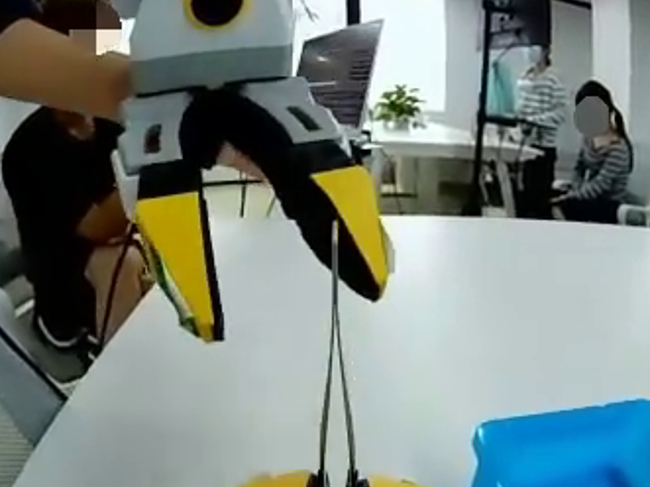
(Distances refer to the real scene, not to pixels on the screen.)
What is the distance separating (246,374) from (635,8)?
4.46 m

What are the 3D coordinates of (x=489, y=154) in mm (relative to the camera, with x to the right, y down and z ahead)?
(860, -488, 2037)

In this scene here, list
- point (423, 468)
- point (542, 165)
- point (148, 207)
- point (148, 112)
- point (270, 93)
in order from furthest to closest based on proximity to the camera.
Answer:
point (542, 165), point (423, 468), point (270, 93), point (148, 112), point (148, 207)

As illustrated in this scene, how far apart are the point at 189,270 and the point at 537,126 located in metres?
1.94

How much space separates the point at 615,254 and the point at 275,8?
2.012 ft

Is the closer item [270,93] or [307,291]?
[270,93]

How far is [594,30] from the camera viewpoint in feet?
10.78

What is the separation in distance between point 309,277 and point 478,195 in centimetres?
183.6

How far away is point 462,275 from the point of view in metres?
0.46

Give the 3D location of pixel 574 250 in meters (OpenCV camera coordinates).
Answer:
(0.376, 0.002, 0.547)

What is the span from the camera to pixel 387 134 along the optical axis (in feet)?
8.07

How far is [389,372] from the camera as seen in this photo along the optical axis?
30.1cm

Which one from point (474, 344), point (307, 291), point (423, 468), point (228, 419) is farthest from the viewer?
point (307, 291)

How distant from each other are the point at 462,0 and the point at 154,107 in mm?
4648

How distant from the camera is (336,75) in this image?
83.0 cm

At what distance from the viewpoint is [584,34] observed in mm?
3551

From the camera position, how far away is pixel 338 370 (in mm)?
304

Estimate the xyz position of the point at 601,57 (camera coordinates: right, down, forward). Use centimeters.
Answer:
(277.0, -200.0, 324.7)

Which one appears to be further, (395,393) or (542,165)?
(542,165)

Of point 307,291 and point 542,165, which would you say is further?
point 542,165

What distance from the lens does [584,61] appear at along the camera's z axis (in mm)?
3638

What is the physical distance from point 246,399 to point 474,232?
1.540 ft

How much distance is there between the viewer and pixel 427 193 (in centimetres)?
282.0
